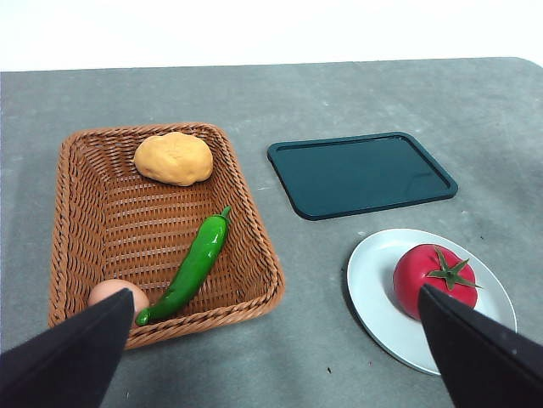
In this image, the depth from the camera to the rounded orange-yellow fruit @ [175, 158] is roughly 46 centimetres.
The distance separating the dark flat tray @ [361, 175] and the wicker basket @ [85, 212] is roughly 38 centimetres.
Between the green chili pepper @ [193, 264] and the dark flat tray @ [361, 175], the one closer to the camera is the green chili pepper.
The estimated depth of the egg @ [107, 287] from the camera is 35 centimetres.
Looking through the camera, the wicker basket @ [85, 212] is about 42 centimetres away.
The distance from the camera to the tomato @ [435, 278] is 39 centimetres.
